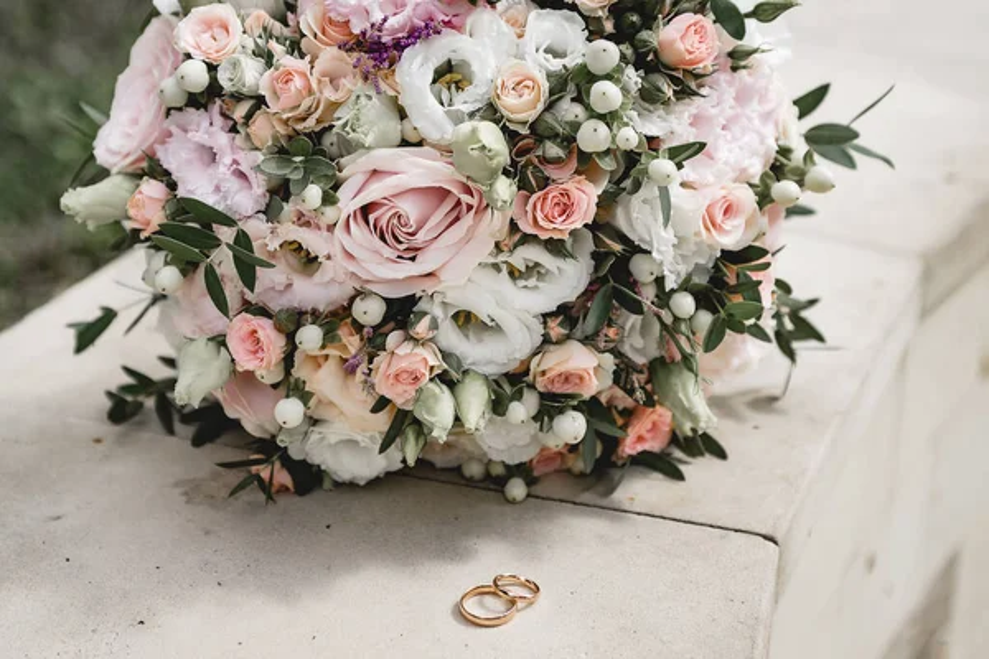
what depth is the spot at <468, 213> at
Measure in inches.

26.7 in

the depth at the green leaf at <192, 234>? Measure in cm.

70.1 cm

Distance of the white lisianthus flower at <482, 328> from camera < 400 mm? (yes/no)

no

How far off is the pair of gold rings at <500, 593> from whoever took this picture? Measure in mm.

707 mm

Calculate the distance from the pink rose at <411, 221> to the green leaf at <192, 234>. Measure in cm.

9.6 cm

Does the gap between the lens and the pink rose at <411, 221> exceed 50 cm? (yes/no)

yes

